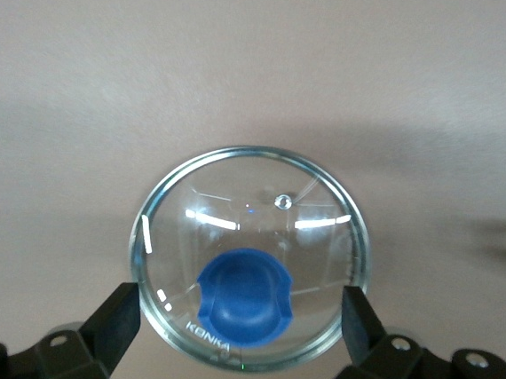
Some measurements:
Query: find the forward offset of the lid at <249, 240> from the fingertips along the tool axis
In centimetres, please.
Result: 9.2 centimetres
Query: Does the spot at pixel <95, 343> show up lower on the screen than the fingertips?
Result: yes
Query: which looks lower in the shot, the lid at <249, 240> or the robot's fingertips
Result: the robot's fingertips
